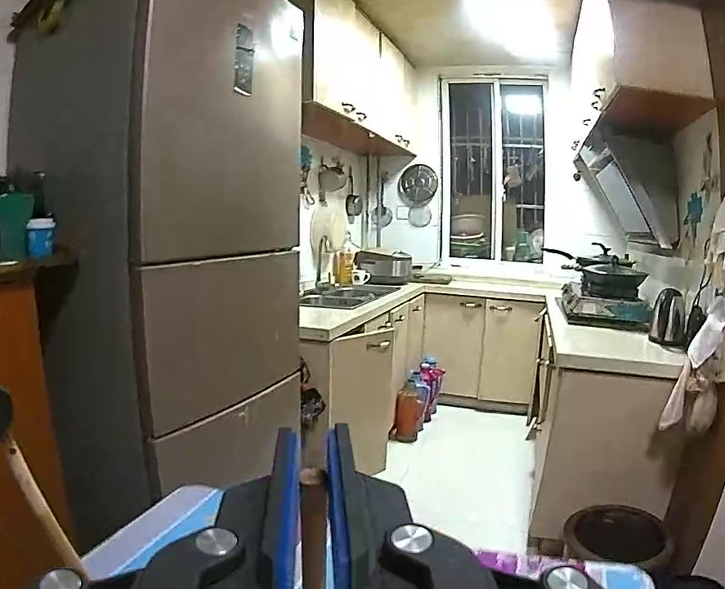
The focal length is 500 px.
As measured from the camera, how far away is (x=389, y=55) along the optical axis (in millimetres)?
2783

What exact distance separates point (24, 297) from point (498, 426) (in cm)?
263.7

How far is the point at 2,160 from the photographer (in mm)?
1064

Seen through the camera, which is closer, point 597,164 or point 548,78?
point 597,164

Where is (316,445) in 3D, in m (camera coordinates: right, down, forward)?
(-0.170, 0.577, 1.856)

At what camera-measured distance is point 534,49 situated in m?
2.804

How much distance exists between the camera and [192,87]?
91.1 centimetres

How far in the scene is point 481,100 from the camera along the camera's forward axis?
3371mm

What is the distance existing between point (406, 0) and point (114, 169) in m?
2.009

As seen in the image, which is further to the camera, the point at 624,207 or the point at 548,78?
the point at 548,78

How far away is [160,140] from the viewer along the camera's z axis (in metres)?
0.859

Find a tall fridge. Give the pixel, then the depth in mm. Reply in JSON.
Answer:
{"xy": [190, 208], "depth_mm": 950}

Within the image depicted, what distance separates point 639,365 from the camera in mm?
1432

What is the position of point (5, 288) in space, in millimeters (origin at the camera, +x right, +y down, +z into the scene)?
(-695, -21, 802)

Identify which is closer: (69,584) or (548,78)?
(69,584)

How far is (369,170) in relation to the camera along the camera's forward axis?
3.542 m

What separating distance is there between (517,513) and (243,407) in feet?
4.605

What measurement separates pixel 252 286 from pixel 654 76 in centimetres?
139.5
